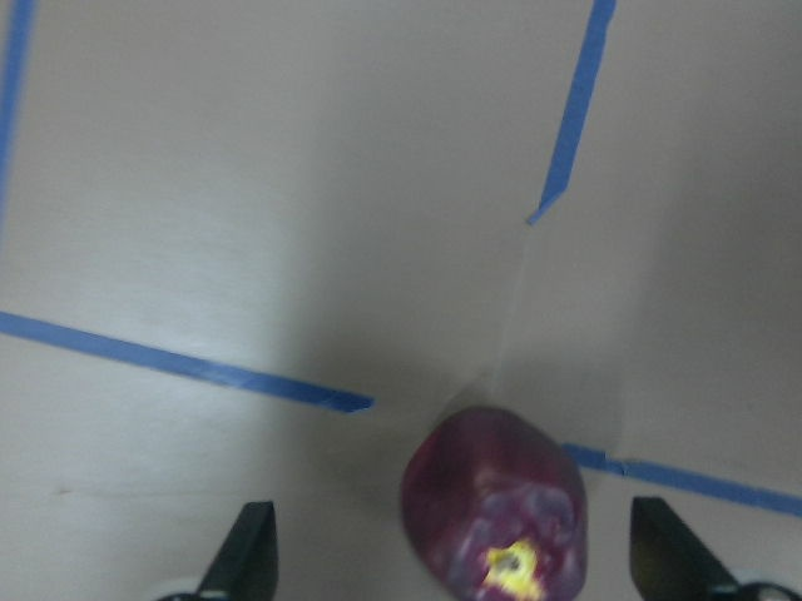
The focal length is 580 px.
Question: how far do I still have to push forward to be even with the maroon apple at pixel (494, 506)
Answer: 3.6 centimeters

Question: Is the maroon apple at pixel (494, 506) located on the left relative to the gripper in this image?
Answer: no

